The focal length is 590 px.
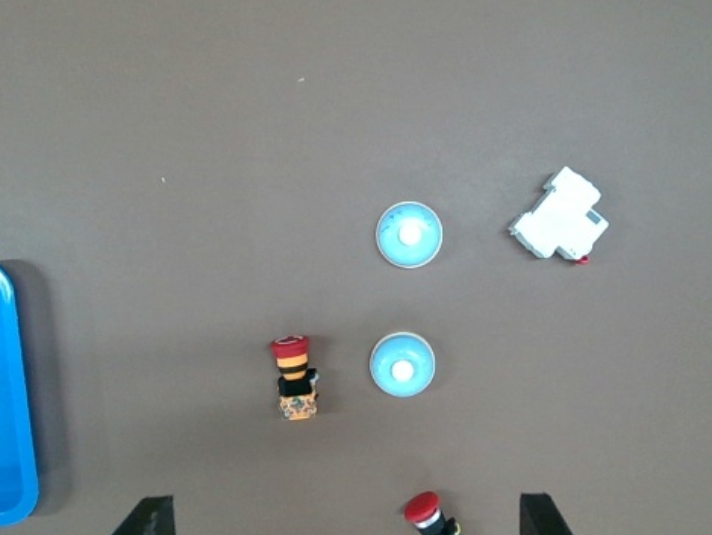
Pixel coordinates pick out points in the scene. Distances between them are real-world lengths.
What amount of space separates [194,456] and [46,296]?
222 mm

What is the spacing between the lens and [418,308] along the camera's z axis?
57.9 cm

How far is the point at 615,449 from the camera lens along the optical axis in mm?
566

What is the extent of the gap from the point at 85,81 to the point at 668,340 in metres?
0.63

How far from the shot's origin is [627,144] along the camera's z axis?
556mm

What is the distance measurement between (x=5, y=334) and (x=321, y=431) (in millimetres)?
321

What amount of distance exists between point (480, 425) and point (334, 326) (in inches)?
6.98

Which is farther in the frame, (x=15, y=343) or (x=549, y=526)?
(x=15, y=343)

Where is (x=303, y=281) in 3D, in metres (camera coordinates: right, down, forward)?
(-0.051, 0.014, 0.586)

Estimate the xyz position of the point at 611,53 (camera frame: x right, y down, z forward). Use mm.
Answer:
(245, -204, 555)

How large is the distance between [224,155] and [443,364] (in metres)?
0.30

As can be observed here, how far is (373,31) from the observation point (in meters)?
0.57

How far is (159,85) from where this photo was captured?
0.59 m

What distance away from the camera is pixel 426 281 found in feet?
1.89

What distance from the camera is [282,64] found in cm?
58.1

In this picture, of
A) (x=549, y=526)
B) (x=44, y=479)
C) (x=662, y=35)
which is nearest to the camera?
(x=549, y=526)

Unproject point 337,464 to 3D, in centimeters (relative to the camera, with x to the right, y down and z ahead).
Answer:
(-1.9, 20.0, 58.9)

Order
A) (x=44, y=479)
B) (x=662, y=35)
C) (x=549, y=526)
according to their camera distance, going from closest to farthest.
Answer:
1. (x=549, y=526)
2. (x=662, y=35)
3. (x=44, y=479)

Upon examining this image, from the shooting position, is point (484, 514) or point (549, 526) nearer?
point (549, 526)

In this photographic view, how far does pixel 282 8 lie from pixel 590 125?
318 millimetres

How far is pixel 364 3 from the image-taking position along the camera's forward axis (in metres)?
0.57

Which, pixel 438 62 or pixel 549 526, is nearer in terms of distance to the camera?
pixel 549 526

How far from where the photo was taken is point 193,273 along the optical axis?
1.949 feet
